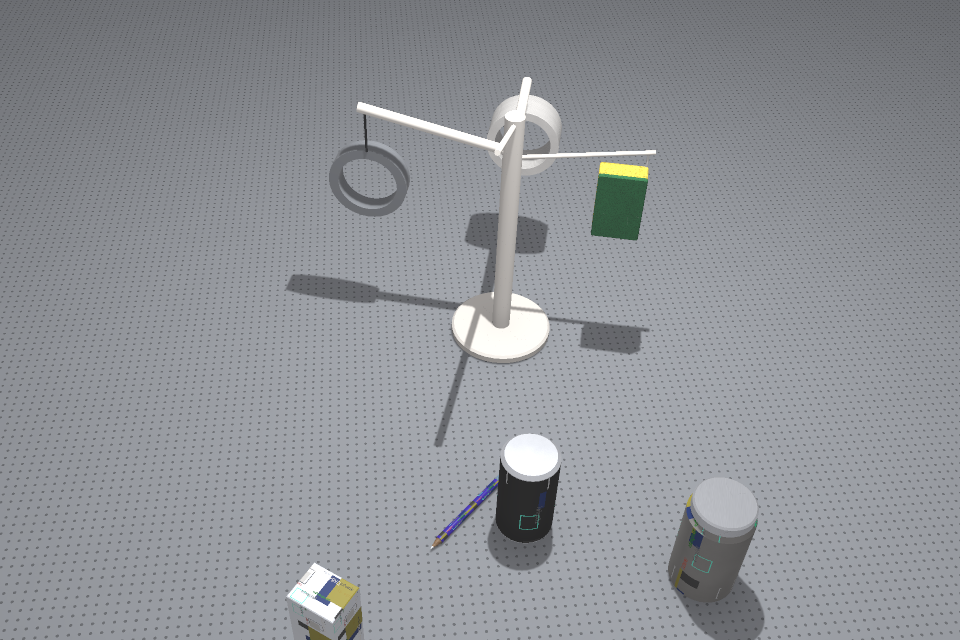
Q1. Please compute the straight-line distance between the spot at pixel (622, 513) and the spot at pixel (309, 606). Report lengths in inches. Digits only.
A1. 17.4

Q2. Please compute the straight-line distance between the jar at (713, 539) and the can at (527, 487). Report lengths in inches. Digits only.
A2. 7.7

Q3. Please compute the straight-line distance between the spot at pixel (505, 327) and the pen at (465, 513). Report lengths in inches. Digits only.
A3. 12.4

Q4. Please compute the straight-line distance between the spot at pixel (510, 161) and the spot at pixel (344, 611). Report lengths in inches. Digits only.
A4. 22.3

Q5. Please compute the straight-line distance between the spot at pixel (501, 360) and the spot at pixel (728, 463). Report lengths in inches. Digits only.
A5. 12.7

